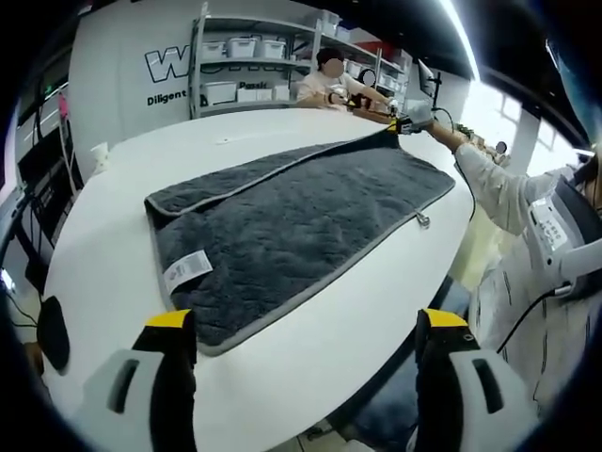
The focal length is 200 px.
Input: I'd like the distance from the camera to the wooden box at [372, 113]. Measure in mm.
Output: Approximately 1203 mm
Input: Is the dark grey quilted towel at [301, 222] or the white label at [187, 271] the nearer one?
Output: The white label
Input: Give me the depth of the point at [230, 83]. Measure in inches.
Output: Approximately 71.2 in
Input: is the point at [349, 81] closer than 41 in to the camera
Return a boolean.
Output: False
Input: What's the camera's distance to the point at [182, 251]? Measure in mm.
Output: Approximately 178 mm
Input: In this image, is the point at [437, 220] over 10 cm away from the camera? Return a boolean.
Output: True
